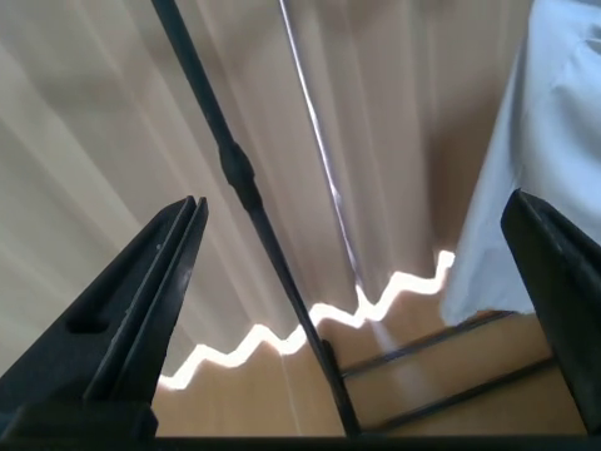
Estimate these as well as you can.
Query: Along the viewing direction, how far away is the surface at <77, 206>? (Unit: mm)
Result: 676 mm
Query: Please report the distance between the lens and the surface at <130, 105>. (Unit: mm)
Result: 572 mm
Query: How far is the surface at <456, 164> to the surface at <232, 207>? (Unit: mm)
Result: 455 mm
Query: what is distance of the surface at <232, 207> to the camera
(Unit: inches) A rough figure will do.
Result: 30 in
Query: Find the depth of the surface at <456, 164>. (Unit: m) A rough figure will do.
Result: 0.81 m
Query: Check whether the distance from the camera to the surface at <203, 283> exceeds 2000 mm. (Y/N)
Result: N
